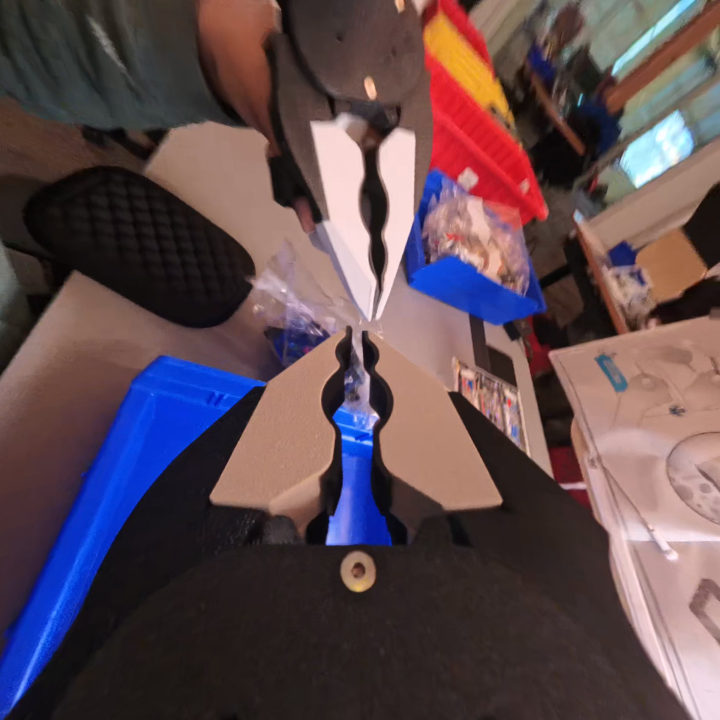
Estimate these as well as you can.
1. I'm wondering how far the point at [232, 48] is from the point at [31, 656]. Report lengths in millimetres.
About 333 millimeters apart.
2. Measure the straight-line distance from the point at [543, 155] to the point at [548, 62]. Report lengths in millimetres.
Estimated: 719 millimeters.
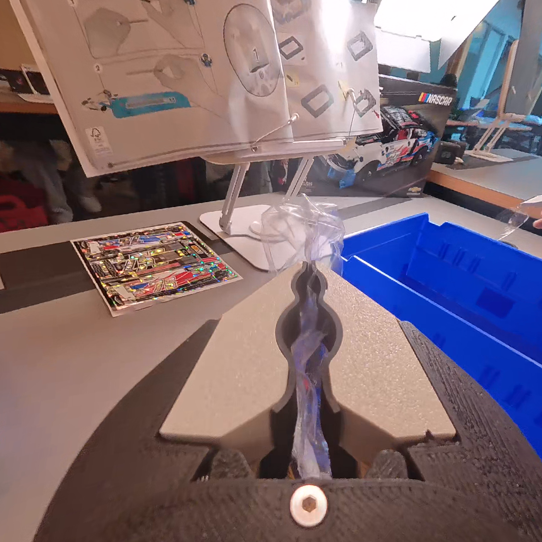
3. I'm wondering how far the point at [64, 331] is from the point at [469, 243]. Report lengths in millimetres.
About 490 millimeters apart.
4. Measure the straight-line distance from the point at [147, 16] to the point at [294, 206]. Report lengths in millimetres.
Estimated: 279 millimeters.
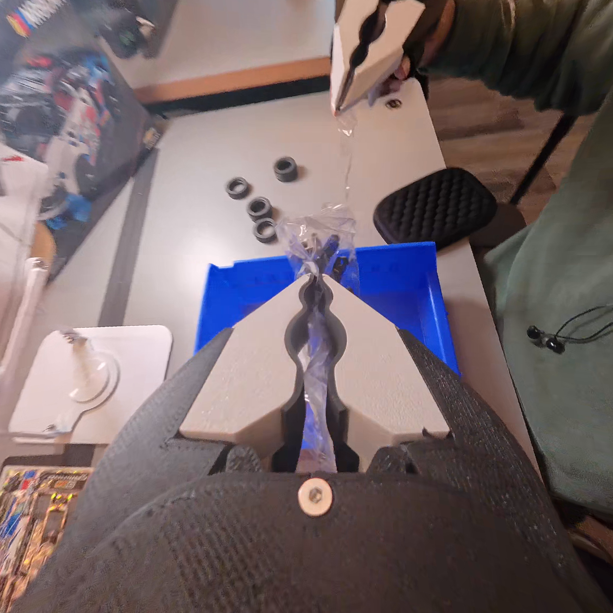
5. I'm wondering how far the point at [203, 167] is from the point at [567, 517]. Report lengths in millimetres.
About 784 millimeters apart.
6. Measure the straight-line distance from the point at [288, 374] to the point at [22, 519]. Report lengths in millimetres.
Estimated: 536 millimeters.
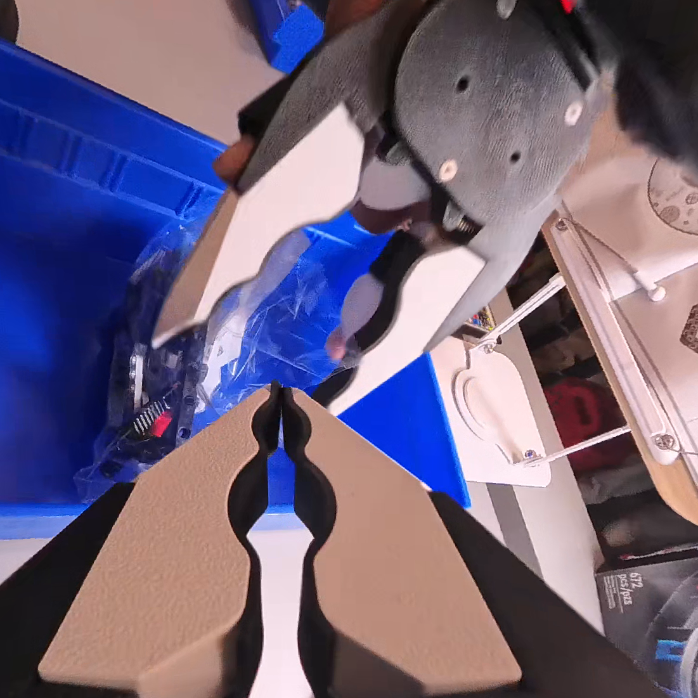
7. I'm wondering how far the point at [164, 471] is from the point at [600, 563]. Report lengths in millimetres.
About 637 millimeters apart.
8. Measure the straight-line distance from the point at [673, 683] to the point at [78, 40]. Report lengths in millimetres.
Estimated: 749 millimeters.
